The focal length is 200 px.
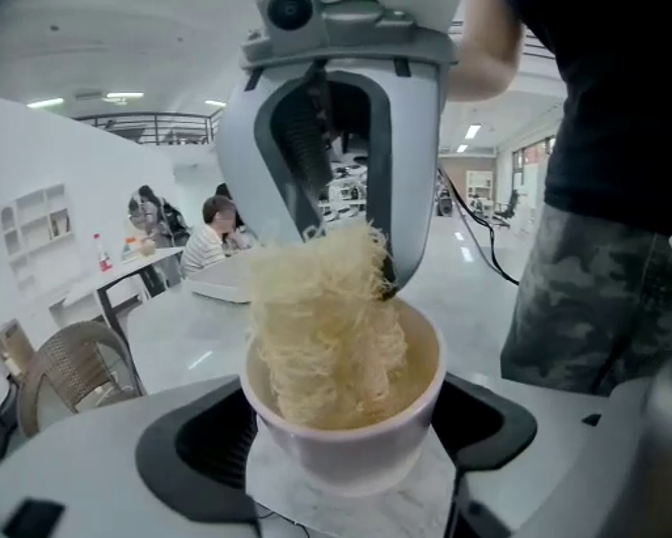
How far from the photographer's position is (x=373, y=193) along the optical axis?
72 millimetres

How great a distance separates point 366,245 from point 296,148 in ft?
0.249

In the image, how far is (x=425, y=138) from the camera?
0.231 ft

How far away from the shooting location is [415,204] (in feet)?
0.228

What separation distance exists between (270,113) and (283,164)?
0.033 meters

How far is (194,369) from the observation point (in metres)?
0.176

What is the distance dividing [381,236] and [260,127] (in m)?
0.076

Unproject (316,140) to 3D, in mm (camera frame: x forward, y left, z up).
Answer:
(109, 12, 78)

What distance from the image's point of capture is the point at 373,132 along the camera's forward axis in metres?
0.072

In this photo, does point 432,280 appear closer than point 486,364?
No

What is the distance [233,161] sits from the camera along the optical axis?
8.0cm

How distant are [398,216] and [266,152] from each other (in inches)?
2.46

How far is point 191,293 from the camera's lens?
14.61 inches

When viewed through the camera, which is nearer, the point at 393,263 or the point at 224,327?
the point at 393,263

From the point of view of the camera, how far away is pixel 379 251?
0.067 m

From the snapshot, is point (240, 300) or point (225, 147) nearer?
point (225, 147)

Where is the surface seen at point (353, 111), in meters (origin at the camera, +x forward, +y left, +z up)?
(0.093, -0.008, 0.087)

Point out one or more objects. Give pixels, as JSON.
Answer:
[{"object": "cup", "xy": [355, 465]}]
